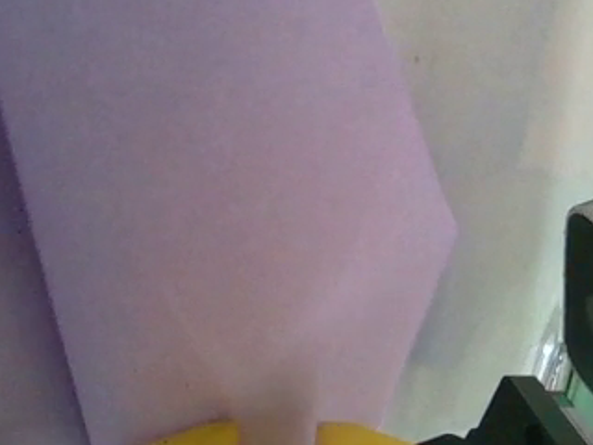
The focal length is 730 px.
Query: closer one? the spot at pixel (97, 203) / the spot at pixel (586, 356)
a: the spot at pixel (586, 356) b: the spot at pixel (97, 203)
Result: b: the spot at pixel (97, 203)
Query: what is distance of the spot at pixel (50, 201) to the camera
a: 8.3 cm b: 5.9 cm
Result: a: 8.3 cm
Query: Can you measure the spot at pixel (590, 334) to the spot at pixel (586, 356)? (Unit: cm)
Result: 0.7 cm
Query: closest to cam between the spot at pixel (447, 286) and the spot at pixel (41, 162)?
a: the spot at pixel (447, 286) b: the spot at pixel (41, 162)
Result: b: the spot at pixel (41, 162)
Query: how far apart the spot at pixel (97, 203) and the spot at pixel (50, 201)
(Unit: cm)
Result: 0.6 cm
